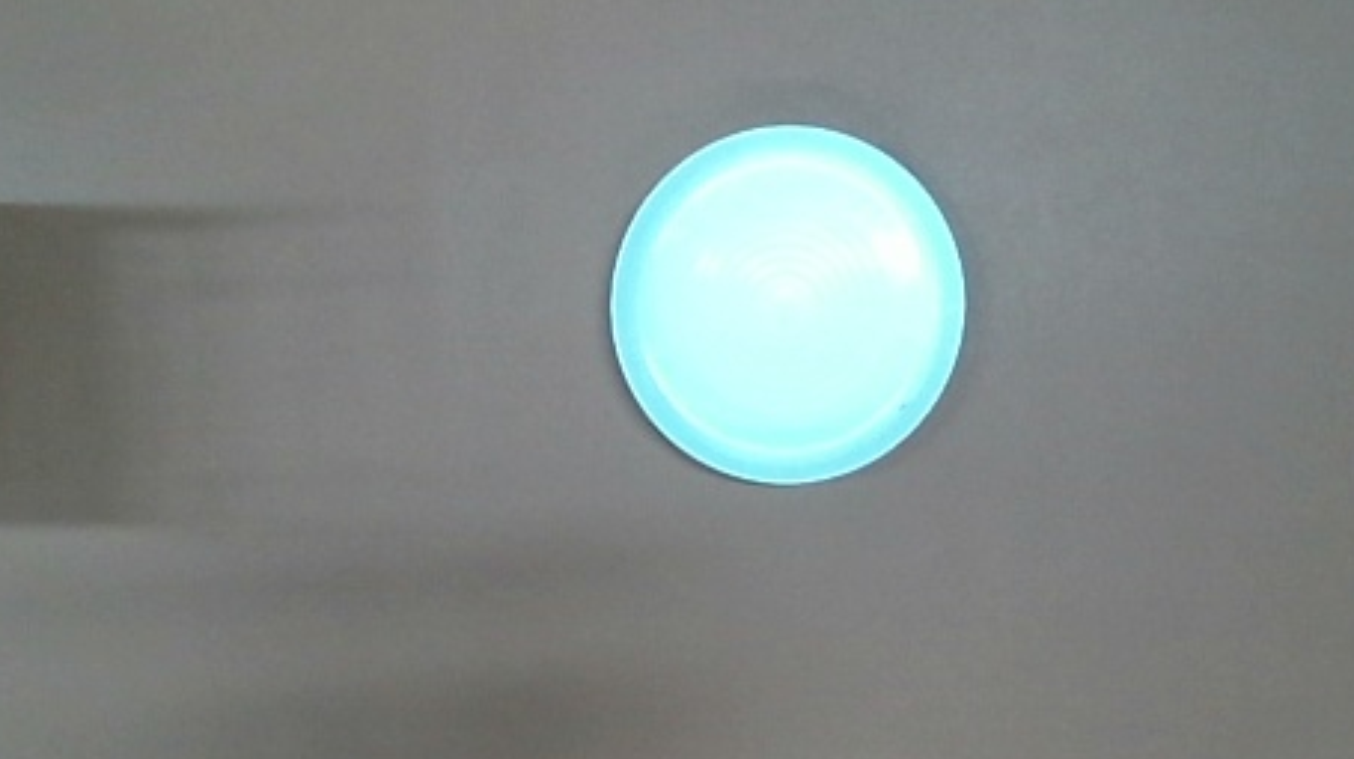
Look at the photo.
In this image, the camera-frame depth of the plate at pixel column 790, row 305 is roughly 61.6 cm.
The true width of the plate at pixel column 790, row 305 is 18.8 cm.
